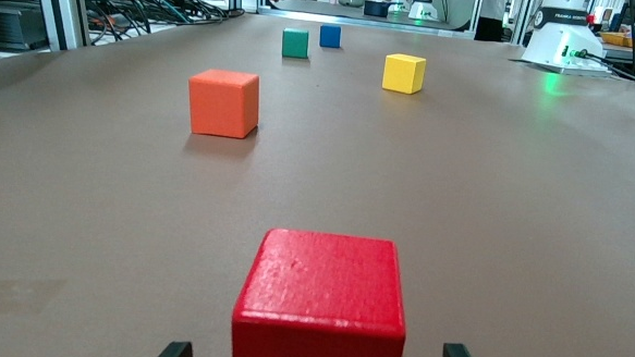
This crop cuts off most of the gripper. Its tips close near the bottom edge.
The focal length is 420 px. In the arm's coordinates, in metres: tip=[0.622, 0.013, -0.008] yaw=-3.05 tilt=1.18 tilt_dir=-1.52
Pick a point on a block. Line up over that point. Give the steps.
Block: pixel (318, 319)
Spot straight below the gripper: (318, 353)
Error right in the image ≈ 0.000 m
Error up in the image ≈ -0.027 m, ignoring height (the point only appears above the landing spot because of the viewpoint)
Image right, in the arm's axes = (cos(yaw), sin(yaw)) = (cos(-3.05), sin(-3.05)) = (-0.996, -0.091)
Image up, in the arm's axes = (-sin(yaw), cos(yaw)) = (0.091, -0.996)
Move = error right × image right + error up × image up = 0.000 × (-0.996, -0.091) + (-0.027) × (0.091, -0.996) = (-0.002, 0.027) m
New position = tip + move = (0.622, 0.013) + (-0.002, 0.027) = (0.620, 0.040) m
Length of the move = √((-0.002)² + 0.027²) = 0.027 m
Lined up to begin with (within 0.02 m)? 0.027 ≥ 0.02, so no
